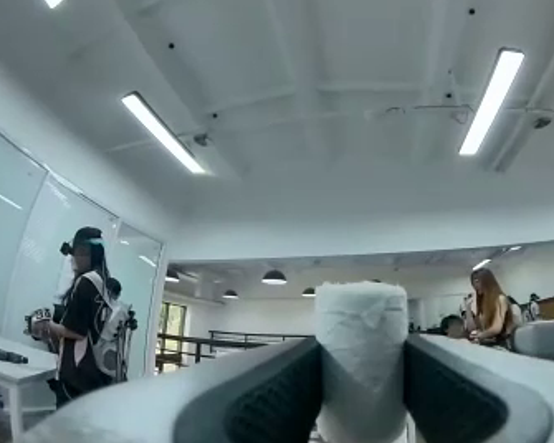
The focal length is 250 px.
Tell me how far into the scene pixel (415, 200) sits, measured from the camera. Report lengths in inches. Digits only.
118.5
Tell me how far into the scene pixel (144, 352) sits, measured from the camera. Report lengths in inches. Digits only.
125.5
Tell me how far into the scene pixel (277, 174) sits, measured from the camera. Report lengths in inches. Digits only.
154.2
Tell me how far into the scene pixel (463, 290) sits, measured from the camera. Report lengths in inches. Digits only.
175.5
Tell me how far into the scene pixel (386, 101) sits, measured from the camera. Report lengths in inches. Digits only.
99.7
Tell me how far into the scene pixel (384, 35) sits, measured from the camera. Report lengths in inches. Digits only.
73.6
